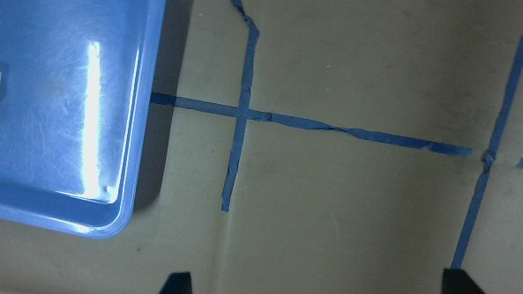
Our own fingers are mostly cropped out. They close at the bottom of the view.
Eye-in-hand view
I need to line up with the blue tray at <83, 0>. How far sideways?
left: 19.4 centimeters
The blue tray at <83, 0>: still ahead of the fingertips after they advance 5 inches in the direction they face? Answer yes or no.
yes
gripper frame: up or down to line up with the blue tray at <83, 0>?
up
